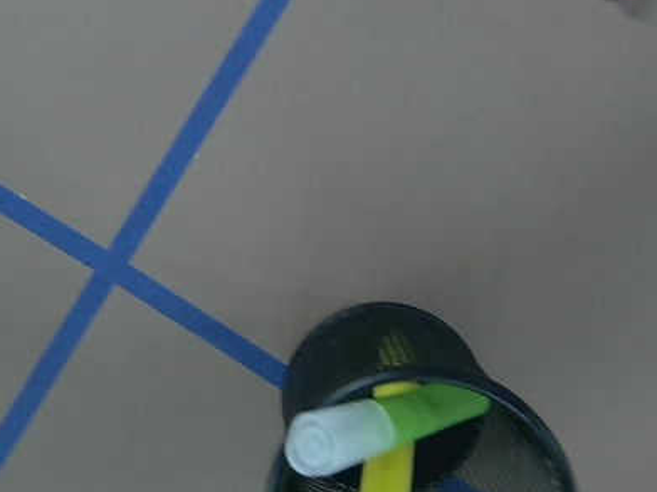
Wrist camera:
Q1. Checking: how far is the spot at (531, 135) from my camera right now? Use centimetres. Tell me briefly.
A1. Maybe 30.8 centimeters.

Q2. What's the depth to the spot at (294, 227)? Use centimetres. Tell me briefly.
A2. 30.9 centimeters, roughly.

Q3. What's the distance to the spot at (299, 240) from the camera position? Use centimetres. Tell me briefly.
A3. It's about 31.0 centimeters away.

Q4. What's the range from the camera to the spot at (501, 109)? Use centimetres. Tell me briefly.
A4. Around 30.6 centimeters.

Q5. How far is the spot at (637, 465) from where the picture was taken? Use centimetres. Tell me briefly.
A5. About 32.9 centimeters.

